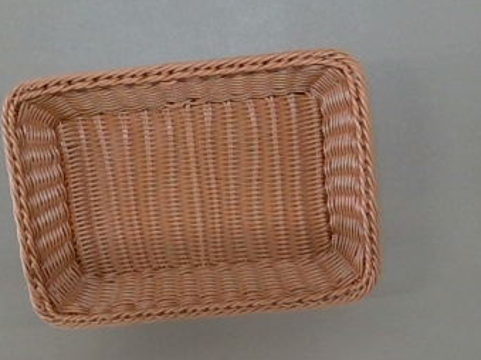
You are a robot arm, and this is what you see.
[request] Can you estimate how wide the brown basket actually is?
[reply] about 13.0 inches
